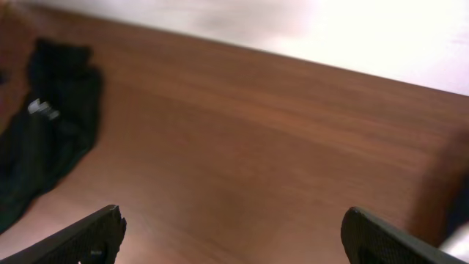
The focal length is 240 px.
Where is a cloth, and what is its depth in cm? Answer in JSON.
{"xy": [47, 138], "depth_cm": 48.0}
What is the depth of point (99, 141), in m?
0.511
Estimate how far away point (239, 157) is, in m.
0.438
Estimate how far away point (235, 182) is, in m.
0.427
